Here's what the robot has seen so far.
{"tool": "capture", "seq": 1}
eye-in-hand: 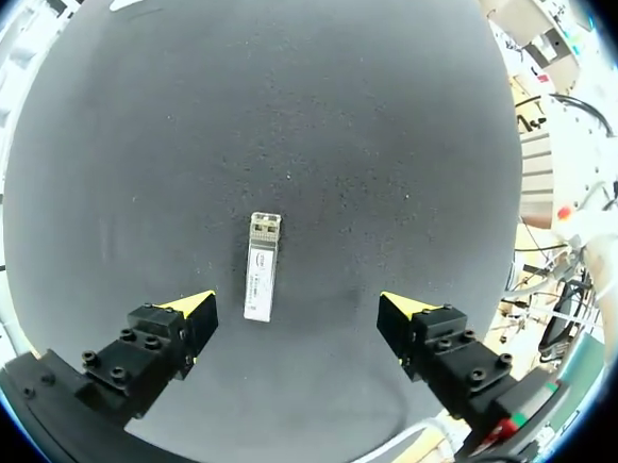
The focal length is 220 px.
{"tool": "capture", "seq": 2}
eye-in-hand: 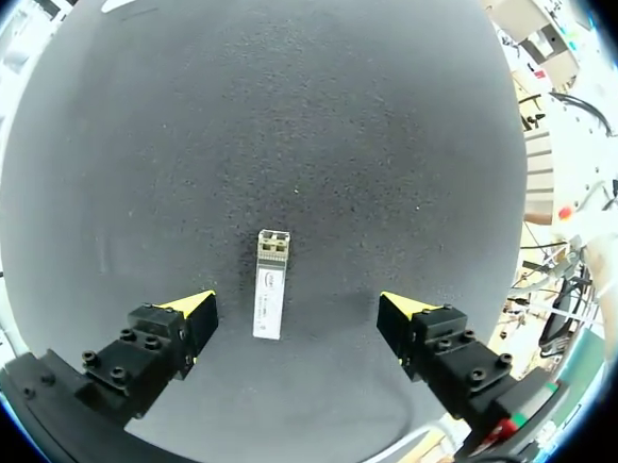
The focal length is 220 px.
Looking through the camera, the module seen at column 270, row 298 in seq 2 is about 101mm away.
